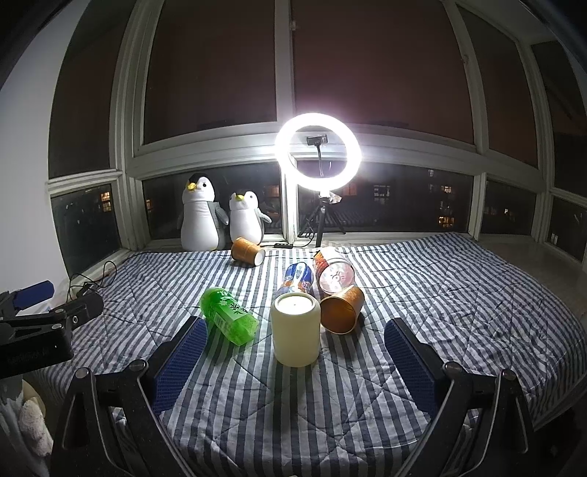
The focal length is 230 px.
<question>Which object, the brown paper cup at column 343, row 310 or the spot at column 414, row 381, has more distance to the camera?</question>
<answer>the brown paper cup at column 343, row 310</answer>
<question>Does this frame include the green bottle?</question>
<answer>yes</answer>
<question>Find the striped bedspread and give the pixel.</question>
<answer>column 440, row 294</answer>
